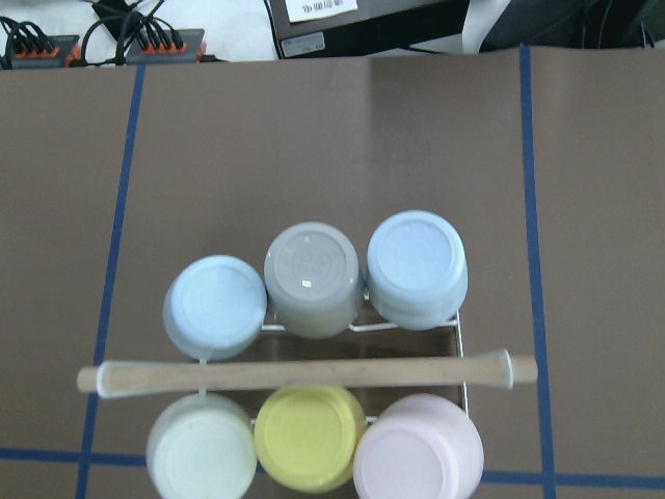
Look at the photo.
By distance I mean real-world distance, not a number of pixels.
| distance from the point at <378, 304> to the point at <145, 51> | 0.487 m |
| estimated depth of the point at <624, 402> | 0.398 m |
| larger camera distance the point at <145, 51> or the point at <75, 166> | the point at <145, 51> |
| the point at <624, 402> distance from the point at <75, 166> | 0.562 m |
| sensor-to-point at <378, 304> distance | 0.309 m |
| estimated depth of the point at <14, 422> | 0.442 m |
